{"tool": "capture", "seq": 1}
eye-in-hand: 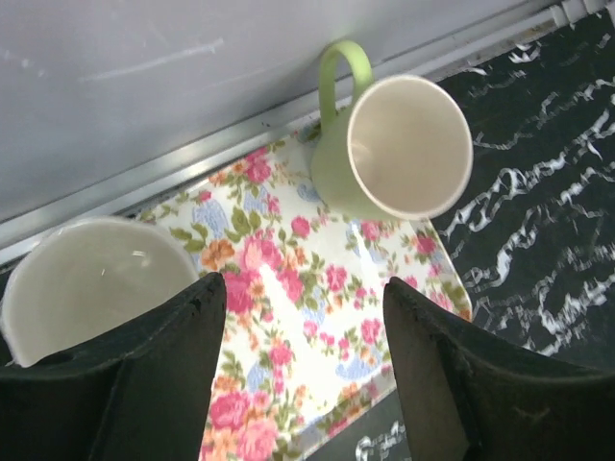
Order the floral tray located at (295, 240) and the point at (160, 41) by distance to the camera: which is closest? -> point at (160, 41)
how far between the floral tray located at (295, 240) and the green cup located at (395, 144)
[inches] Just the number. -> 4.0
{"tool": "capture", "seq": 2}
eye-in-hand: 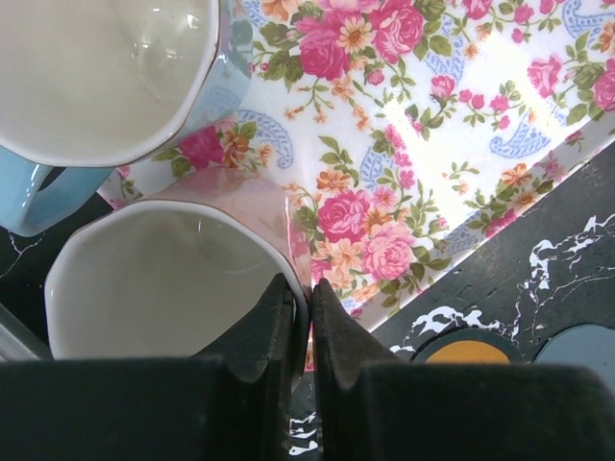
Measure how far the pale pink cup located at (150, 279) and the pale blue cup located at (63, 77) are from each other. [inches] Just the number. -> 3.2
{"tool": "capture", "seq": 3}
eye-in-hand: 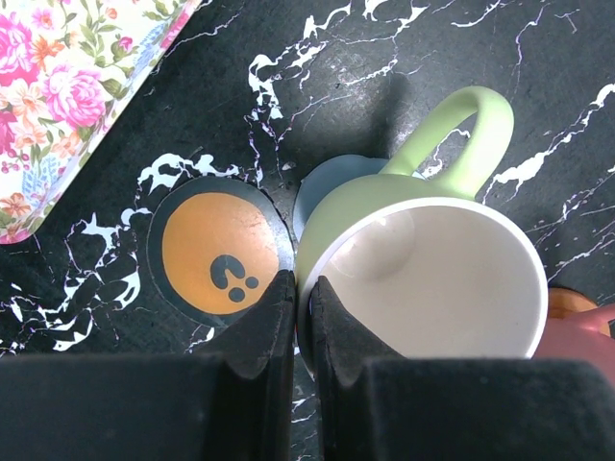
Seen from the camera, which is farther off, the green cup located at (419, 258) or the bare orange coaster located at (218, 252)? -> bare orange coaster
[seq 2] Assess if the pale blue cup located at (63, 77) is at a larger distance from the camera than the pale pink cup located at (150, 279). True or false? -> False
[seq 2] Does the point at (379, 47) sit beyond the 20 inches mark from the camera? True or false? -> False
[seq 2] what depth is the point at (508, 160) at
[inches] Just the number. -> 8.8
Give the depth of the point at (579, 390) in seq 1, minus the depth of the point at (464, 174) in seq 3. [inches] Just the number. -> -3.5
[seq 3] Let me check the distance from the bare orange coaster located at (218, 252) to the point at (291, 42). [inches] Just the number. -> 4.6
